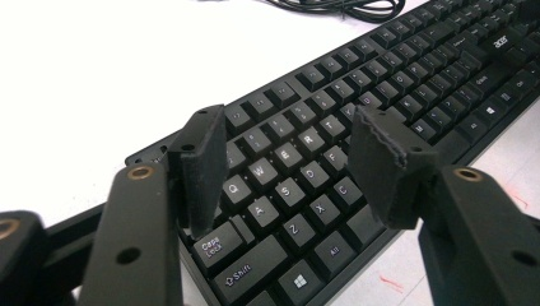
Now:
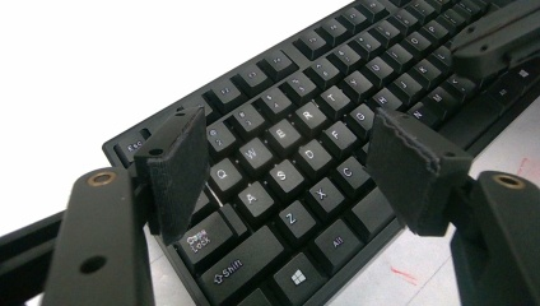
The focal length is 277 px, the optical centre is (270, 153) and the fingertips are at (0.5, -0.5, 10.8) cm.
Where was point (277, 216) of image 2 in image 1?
[281, 227]
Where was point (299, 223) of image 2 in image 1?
[301, 234]
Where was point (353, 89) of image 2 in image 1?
[347, 119]
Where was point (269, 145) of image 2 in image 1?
[275, 165]
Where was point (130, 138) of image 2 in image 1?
[151, 154]
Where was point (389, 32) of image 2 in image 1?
[378, 70]
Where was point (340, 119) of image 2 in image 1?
[336, 144]
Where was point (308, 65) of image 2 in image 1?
[309, 96]
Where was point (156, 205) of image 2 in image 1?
[186, 200]
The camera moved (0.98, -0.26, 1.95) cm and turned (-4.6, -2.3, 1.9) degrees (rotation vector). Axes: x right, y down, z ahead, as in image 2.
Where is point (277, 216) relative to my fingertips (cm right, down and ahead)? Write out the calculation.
Match in image 1: (281, 227)
Lens distortion: small
With the camera's turn undone = (281, 227) rotated by (4.6, 2.3, -1.9) degrees = (294, 203)
Parallax in x = 294 - 277 = 17 px
Pixels from centre = 294 - 270 = 24 px
Depth = (focal length · move right - pixels from centre · move ahead) / parallax = (277 · 0.98 - 24 · 1.95) / 17 = (271.46 - 46.8) / 17 = 224.66 / 17 = 13.2 cm
Right of the camera = (x - centre x) · depth / focal length = (277 - 270) · 13.2 / 277 = 0.3 cm
Down from the camera = (y - centre y) · depth / focal length = (216 - 153) · 13.2 / 277 = 3.0 cm
From the fingertips = (right, down, depth) - fingertips = (0.3, 3.0, 13.2) - (0.5, -0.5, 10.8) = (-0.2, 3.5, 2.4) cm
Would closing now pinch that exact spot? no
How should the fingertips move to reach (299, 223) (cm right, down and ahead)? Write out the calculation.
Match in image 1: (301, 234)
Lens distortion: small
With the camera's turn undone = (301, 234) rotated by (4.6, 2.3, -1.9) degrees = (314, 210)
Parallax in x = 314 - 299 = 15 px
Pixels from centre = 314 - 270 = 44 px
Depth = (focal length · move right - pixels from centre · move ahead) / parallax = (277 · 0.98 - 44 · 1.95) / 15 = (271.46 - 85.8) / 15 = 185.66 / 15 = 12.4 cm
Right of the camera = (x - centre x) · depth / focal length = (299 - 270) · 12.4 / 277 = 1.3 cm
Down from the camera = (y - centre y) · depth / focal length = (223 - 153) · 12.4 / 277 = 3.1 cm
From the fingertips = (right, down, depth) - fingertips = (1.3, 3.1, 12.4) - (0.5, -0.5, 10.8) = (0.8, 3.6, 1.6) cm
Would closing now pinch that exact spot? no
